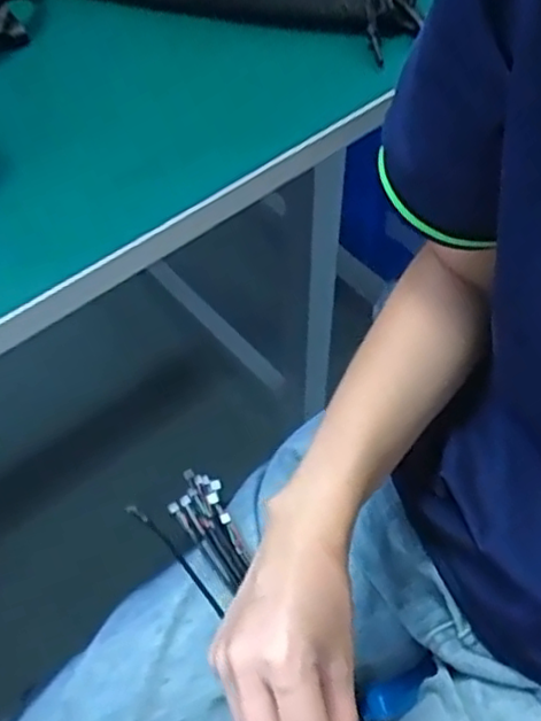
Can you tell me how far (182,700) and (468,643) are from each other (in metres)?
0.187

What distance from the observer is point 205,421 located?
3.526 feet

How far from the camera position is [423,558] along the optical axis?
1.555 feet

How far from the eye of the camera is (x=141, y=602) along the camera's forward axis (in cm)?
51.8

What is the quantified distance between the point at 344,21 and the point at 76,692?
0.468 m

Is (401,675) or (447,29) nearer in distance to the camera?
(447,29)

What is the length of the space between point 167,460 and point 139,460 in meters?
0.040

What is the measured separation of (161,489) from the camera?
1.067 m

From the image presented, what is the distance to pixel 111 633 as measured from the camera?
1.680ft

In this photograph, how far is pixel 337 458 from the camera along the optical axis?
0.388 m

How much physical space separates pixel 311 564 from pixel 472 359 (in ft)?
0.540

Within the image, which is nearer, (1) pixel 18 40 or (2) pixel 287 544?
(2) pixel 287 544

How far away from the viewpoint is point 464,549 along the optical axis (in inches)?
16.78

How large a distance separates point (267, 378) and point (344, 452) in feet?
1.988

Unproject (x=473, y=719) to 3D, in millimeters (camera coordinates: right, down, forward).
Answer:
(123, 218, 443)

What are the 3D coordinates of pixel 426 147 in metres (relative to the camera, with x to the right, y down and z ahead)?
(0.072, -0.097, 0.348)

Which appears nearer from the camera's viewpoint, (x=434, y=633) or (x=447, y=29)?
(x=447, y=29)

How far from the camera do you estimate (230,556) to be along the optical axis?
0.501 m

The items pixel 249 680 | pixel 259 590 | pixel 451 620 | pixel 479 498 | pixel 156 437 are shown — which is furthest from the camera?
pixel 156 437

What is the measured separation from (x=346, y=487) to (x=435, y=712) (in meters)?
0.196

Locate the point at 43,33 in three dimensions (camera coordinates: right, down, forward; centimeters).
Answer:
(-14.4, -20.7, 49.5)

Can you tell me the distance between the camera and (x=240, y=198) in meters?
0.420

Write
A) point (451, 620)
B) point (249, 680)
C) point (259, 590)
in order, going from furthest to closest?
point (451, 620)
point (259, 590)
point (249, 680)
